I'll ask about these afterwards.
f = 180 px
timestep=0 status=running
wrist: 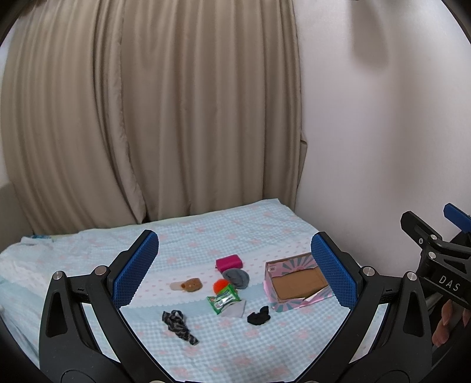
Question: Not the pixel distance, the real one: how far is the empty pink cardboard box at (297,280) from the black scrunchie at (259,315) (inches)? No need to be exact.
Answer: 9 in

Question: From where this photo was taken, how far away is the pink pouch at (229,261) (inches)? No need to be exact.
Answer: 28 in

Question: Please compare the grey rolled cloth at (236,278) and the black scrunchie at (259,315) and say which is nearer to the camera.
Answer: The black scrunchie

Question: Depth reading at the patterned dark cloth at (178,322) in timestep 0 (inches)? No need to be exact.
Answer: 18 in

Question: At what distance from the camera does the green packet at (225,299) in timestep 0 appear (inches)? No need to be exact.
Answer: 22 in

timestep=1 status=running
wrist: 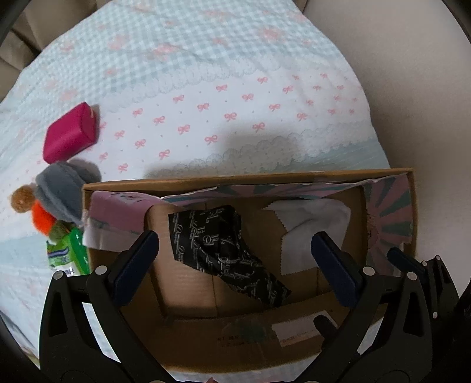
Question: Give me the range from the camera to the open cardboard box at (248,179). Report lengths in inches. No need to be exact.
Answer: 5 in

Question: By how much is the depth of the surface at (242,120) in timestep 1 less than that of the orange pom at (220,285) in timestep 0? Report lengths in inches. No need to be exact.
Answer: 14 in

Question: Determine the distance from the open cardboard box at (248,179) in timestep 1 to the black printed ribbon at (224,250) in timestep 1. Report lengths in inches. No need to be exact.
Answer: 4 in

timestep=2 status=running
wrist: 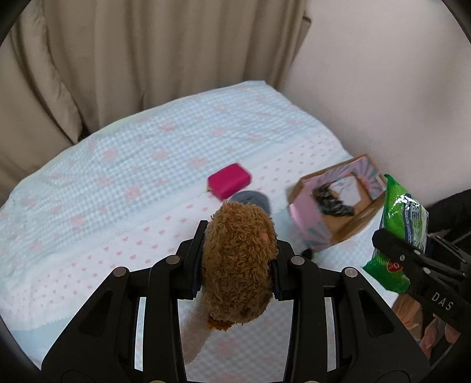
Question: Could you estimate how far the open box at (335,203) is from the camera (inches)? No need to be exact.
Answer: 19 in

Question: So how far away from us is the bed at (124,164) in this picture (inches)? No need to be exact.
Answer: 19 in

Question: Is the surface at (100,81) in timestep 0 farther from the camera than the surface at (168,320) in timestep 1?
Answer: Yes

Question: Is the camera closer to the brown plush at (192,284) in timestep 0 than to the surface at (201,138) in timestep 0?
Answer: Yes

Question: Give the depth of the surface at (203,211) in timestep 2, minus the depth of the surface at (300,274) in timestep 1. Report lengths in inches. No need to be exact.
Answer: 9 in

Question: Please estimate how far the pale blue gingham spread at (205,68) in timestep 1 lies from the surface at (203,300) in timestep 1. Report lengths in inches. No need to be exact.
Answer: 13 in

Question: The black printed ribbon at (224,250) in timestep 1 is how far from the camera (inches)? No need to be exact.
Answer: 7 in

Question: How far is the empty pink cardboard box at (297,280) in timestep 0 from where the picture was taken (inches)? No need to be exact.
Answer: 25 in

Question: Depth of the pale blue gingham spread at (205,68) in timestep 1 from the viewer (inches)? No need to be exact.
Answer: 10 in

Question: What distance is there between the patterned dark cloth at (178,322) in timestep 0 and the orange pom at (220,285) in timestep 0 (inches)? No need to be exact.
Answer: 9 in

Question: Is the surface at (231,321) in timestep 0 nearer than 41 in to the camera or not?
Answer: Yes

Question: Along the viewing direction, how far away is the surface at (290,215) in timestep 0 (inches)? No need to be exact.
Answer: 43 in

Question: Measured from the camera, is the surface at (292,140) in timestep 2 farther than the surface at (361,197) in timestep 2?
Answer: Yes

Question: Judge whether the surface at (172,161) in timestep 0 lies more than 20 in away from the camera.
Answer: Yes

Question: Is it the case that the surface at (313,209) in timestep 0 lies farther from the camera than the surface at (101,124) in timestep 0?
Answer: Yes

